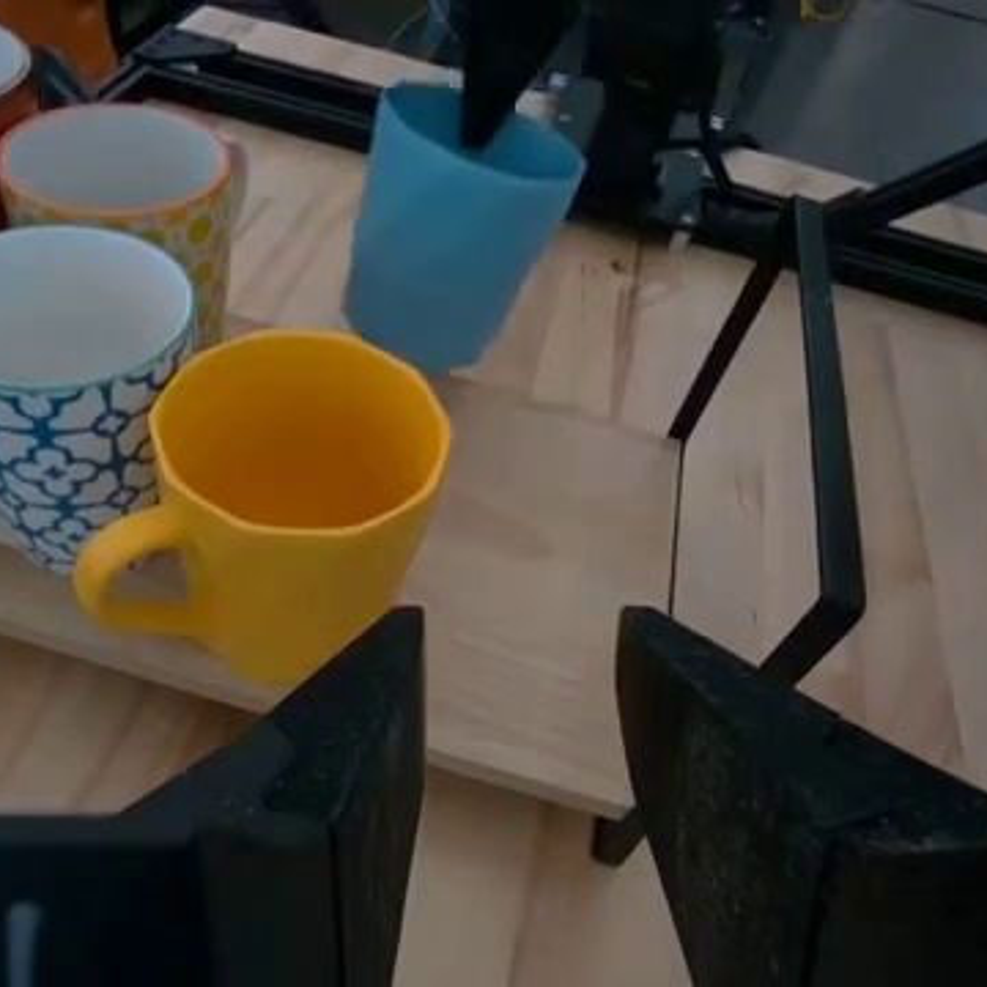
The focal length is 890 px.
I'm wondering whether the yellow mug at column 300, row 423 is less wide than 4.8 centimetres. No.
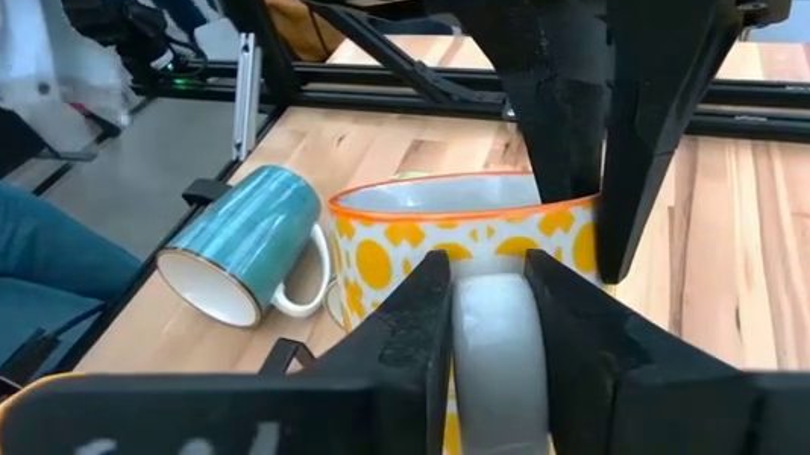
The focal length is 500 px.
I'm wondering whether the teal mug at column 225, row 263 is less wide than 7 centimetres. No.
